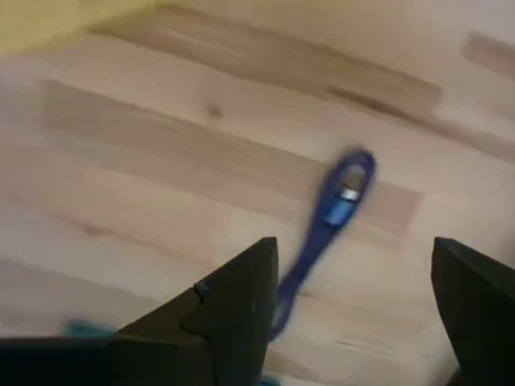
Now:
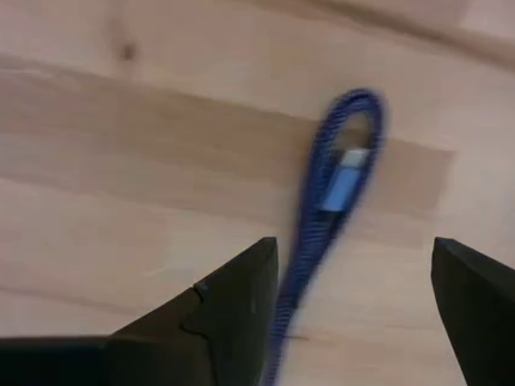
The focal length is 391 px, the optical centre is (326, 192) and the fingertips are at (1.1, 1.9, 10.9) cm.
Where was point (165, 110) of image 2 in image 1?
[235, 148]
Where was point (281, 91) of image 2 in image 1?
[309, 145]
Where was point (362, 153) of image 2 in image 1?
[358, 189]
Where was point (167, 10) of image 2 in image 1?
[243, 89]
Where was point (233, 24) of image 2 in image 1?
[283, 101]
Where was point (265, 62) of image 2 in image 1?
[301, 126]
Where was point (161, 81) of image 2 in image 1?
[235, 131]
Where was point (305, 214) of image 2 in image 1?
[315, 221]
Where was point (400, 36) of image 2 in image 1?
[392, 118]
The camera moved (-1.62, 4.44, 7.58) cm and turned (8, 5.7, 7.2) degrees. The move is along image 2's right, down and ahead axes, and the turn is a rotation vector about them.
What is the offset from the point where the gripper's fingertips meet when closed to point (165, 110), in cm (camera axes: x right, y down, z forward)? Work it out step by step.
Match in image 1: (235, 148)
Lens distortion: small
With the camera's turn undone = (235, 148) rotated by (-8, -5.7, -7.2) degrees = (192, 217)
Shift in y = 217 - 110 = 107 px
Pixels from centre = 217 - 192 = 25 px
Depth = (focal length * move down - pixels from centre * move ahead) / shift = (391 * 4.44 - 25 * 7.58) / 107 = (1736.04 - 189.5) / 107 = 1546.54 / 107 = 14.5 cm
Right of the camera = (x - centre x) * depth / focal length = (165 - 326) * 14.5 / 391 = -6.0 cm
Down from the camera = (y - centre y) * depth / focal length = (110 - 192) * 14.5 / 391 = -3.0 cm
Offset = (right, down, depth) - fingertips = (-6.0, -3.0, 14.5) - (1.1, 1.9, 10.9) = (-7.1, -4.9, 3.6) cm
Between the fingers? no
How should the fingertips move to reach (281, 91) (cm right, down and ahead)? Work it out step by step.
Match in image 1: (309, 145)
Lens distortion: small
With the camera's turn undone = (309, 145) rotated by (-8, -5.7, -7.2) degrees = (268, 204)
Shift in y = 204 - 91 = 113 px
Pixels from centre = 204 - 192 = 12 px
Depth = (focal length * move down - pixels from centre * move ahead) / shift = (391 * 4.44 - 12 * 7.58) / 113 = (1736.04 - 90.96) / 113 = 1645.08 / 113 = 14.6 cm
Right of the camera = (x - centre x) * depth / focal length = (281 - 326) * 14.6 / 391 = -1.7 cm
Down from the camera = (y - centre y) * depth / focal length = (91 - 192) * 14.6 / 391 = -3.8 cm
Offset = (right, down, depth) - fingertips = (-1.7, -3.8, 14.6) - (1.1, 1.9, 10.9) = (-2.8, -5.7, 3.7) cm
Between the fingers? no
